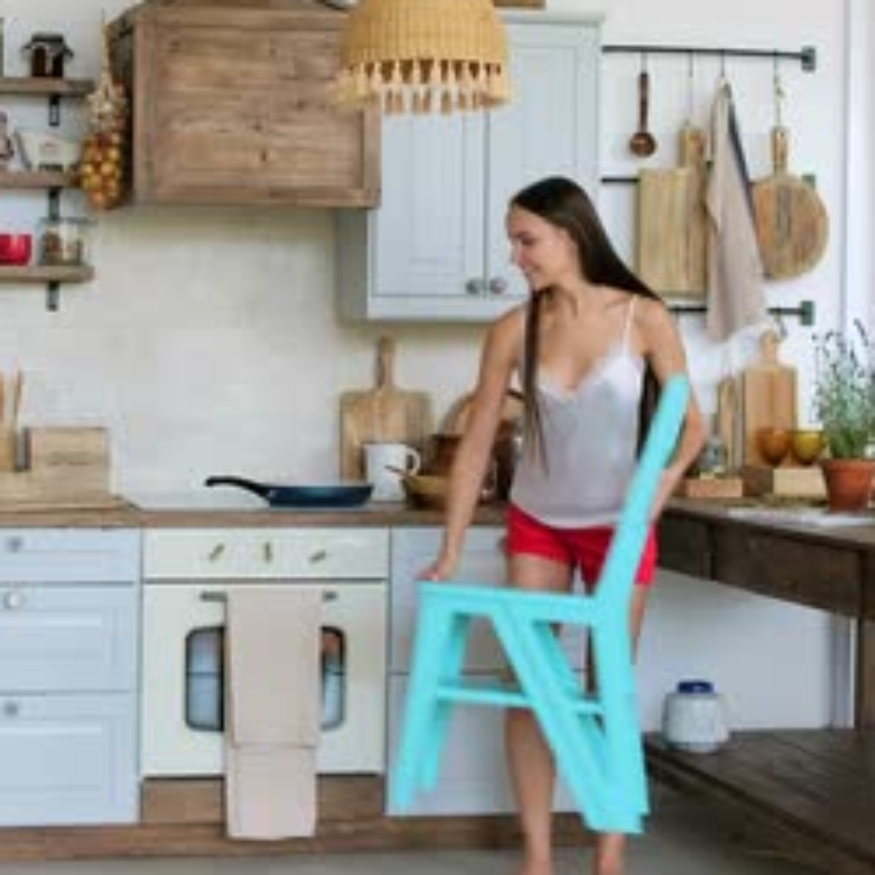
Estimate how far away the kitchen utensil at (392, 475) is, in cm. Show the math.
Opposite edges: (392, 441), (392, 502)
Real size: about 16.2 cm
Size in the image = 502 - 441 = 61 px
Focal length: about 2260 px
Distance = focal length * real size / size in the image = 2260 * 16.2 / 61 = 600.2 cm
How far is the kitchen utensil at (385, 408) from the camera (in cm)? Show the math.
Opposite edges: (387, 335), (346, 479)
Real size: about 41.0 cm
Size in the image = sqrt((387 - 346)^2 + (479 - 335)^2) = 150 px
Distance = focal length * real size / size in the image = 2260 * 41.0 / 150 = 617.7 cm
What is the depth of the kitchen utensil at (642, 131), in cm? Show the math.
Opposite edges: (642, 67), (642, 160)
Real size: about 25.9 cm
Size in the image = 160 - 67 = 93 px
Distance = focal length * real size / size in the image = 2260 * 25.9 / 93 = 629.4 cm
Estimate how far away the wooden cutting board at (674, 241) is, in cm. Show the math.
Opposite edges: (670, 166), (669, 300)
Real size: about 37.6 cm
Size in the image = sqrt((670 - 669)^2 + (300 - 166)^2) = 134 px
Distance = focal length * real size / size in the image = 2260 * 37.6 / 134 = 634.1 cm
